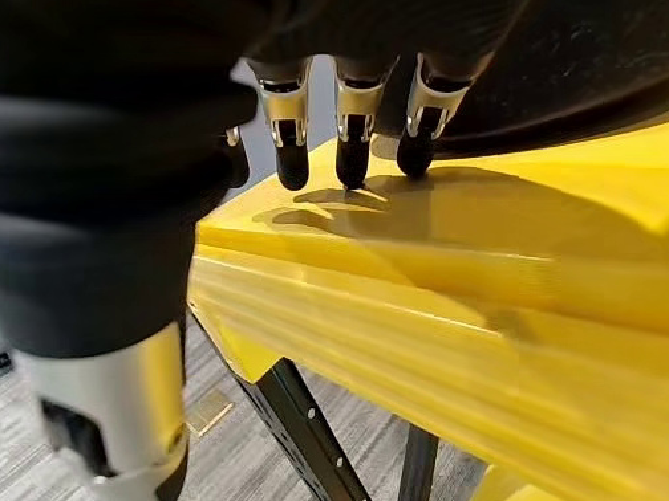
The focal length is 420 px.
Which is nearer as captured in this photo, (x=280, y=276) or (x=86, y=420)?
(x=86, y=420)

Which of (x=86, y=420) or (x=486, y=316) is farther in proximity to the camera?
(x=486, y=316)

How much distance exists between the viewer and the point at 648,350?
7.0 cm

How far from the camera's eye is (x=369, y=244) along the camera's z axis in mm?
118

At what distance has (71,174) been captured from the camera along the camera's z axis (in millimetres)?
48

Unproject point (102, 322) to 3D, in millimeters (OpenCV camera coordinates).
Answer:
(-32, 10, 58)

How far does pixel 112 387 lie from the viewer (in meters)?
0.063

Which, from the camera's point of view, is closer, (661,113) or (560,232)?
(560,232)

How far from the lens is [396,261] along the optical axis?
112 millimetres

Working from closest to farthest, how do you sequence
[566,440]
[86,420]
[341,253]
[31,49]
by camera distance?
[31,49] → [86,420] → [566,440] → [341,253]

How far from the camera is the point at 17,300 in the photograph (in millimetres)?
52

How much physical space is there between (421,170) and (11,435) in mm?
1358

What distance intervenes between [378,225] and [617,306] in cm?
6.6

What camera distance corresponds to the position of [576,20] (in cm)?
13.4

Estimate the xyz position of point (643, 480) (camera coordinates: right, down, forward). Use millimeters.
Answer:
(57, 42, 77)

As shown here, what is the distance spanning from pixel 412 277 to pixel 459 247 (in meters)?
0.016

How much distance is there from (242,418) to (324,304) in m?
0.895

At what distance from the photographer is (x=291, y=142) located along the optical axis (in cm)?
15.9

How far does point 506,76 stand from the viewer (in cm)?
15.5

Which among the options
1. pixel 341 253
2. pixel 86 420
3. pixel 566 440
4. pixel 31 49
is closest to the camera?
pixel 31 49

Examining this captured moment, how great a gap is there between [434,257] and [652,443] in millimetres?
53

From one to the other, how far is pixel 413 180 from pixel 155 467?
128mm

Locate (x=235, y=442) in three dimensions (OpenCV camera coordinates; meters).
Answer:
(-0.207, 0.401, 0.872)
